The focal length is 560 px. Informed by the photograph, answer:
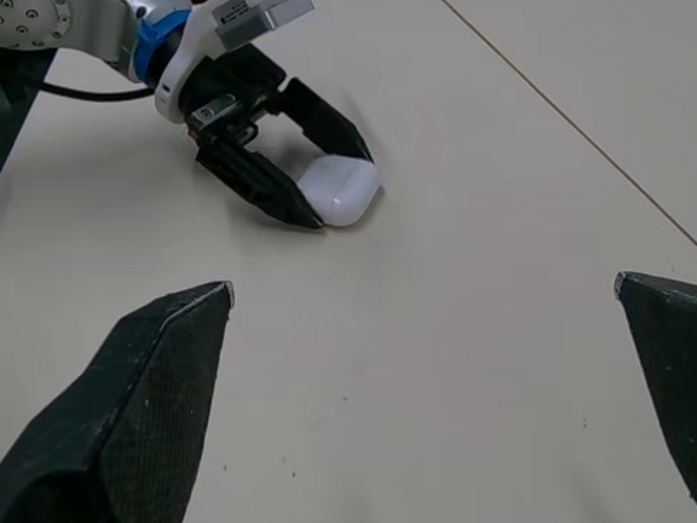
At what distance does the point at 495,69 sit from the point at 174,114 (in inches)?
11.41

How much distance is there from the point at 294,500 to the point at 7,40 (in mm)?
300

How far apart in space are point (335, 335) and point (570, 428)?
115 mm

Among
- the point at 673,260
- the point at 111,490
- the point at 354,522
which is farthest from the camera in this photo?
the point at 673,260

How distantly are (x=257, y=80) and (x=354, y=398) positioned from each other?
0.657ft

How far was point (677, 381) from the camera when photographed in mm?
81

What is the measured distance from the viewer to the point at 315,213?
0.325 m

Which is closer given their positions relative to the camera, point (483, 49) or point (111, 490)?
point (111, 490)

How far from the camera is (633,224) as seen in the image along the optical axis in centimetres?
31.3

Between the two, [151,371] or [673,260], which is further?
[673,260]

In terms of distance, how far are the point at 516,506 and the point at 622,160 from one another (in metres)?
0.253

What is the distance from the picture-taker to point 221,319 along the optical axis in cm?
10.0

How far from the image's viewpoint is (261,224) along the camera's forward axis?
0.350m

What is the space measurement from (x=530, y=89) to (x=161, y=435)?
1.455 ft

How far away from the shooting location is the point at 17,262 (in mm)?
339

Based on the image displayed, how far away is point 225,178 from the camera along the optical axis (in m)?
0.330

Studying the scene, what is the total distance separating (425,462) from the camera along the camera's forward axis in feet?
0.725

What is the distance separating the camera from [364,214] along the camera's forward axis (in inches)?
13.71

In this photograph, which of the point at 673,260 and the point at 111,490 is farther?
the point at 673,260

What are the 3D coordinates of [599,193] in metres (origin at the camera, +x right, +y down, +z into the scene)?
(0.158, -0.043, 0.336)

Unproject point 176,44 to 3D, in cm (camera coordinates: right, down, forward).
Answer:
(-10.0, -12.5, 31.9)

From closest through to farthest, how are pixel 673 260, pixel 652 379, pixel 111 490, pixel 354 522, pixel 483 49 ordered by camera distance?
pixel 111 490, pixel 652 379, pixel 354 522, pixel 673 260, pixel 483 49

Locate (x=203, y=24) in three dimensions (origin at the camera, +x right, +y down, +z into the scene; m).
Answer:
(-0.078, -0.126, 0.293)
